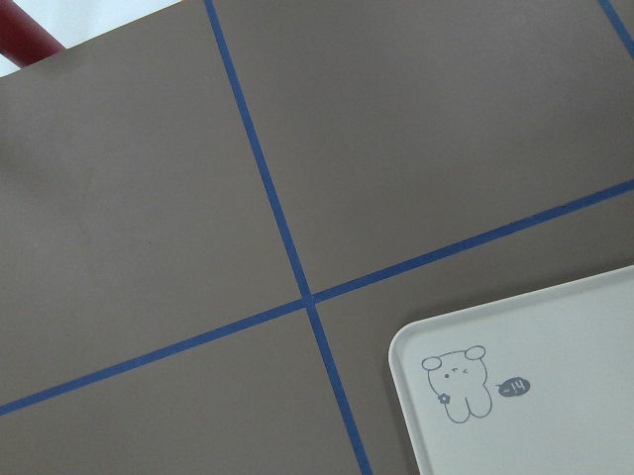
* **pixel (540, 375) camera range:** 420 mm.
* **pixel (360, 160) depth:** 486 mm.
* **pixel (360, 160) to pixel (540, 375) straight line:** 270 mm.
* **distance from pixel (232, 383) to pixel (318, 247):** 161 mm.
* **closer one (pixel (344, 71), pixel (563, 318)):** Pixel (563, 318).
